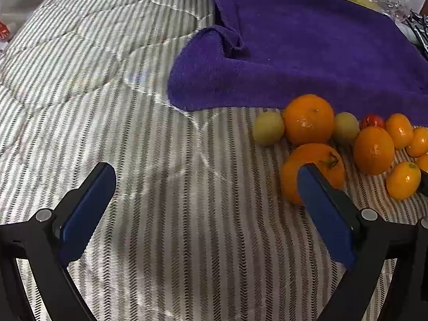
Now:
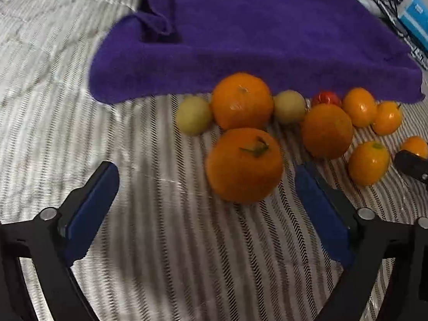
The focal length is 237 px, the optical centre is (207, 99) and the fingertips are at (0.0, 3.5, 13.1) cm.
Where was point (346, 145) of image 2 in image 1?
[388, 164]
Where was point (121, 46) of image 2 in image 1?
[203, 58]
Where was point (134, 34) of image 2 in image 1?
[216, 47]
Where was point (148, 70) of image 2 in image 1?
[225, 82]
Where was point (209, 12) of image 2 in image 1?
[270, 30]
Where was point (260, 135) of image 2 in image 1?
[330, 151]
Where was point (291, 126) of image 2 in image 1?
[344, 144]
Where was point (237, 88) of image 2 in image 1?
[309, 107]
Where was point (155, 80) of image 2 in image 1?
[231, 93]
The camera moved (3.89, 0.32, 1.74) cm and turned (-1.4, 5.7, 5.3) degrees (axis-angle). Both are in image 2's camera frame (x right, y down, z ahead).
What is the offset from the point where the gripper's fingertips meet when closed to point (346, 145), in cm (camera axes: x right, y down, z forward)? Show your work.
In image 1: (388, 164)
Lens distortion: too large to triangulate
Estimated depth ≈ 14.2 cm
Right of the camera ≈ 9.6 cm
Down from the camera ≈ 3.2 cm
From the fingertips = (right, down, depth) - fingertips = (9.6, 3.2, 14.2) - (0.0, 3.5, 13.1) = (9.6, -0.3, 1.1) cm
Between the fingers? no
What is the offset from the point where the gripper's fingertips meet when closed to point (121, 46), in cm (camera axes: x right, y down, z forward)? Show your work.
In image 1: (203, 58)
Lens distortion: too large to triangulate
Estimated depth ≈ 15.5 cm
Right of the camera ≈ -6.0 cm
Down from the camera ≈ -3.7 cm
From the fingertips = (right, down, depth) - fingertips = (-6.0, -3.7, 15.5) - (0.0, 3.5, 13.1) = (-6.0, -7.2, 2.4) cm
Between the fingers? no
